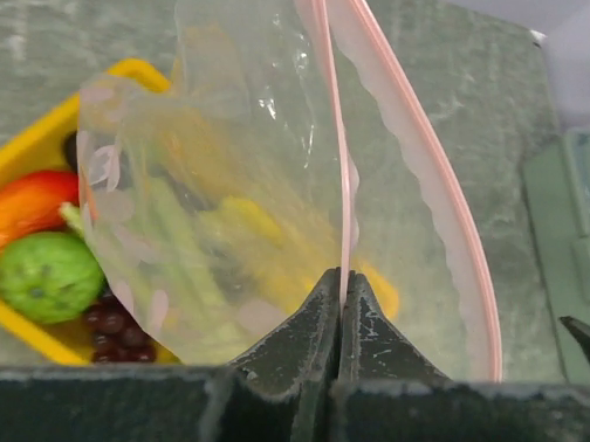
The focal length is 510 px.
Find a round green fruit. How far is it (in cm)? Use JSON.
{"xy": [47, 277], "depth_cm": 37.1}
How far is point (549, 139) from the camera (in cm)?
91.8
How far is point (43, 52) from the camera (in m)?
0.49
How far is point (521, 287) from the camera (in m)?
0.77
